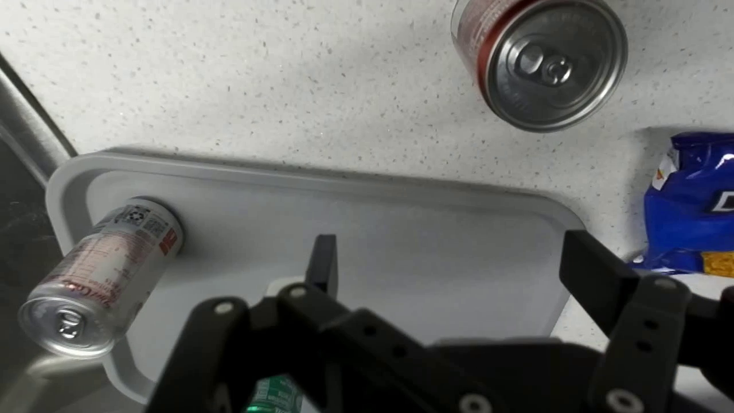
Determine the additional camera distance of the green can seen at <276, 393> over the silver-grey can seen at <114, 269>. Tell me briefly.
Something like 6 cm.
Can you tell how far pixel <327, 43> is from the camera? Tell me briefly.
26 cm or so.
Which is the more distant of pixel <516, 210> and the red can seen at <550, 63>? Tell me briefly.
Pixel <516, 210>.
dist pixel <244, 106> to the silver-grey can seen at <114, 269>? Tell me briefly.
Straight line: 13 cm.
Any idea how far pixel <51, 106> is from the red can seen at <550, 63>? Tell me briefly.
They're about 32 cm apart.
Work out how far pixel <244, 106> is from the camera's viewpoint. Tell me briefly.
Roughly 29 cm.
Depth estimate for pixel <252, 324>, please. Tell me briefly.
About 11 cm from the camera.
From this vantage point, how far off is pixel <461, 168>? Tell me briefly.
I'd estimate 31 cm.
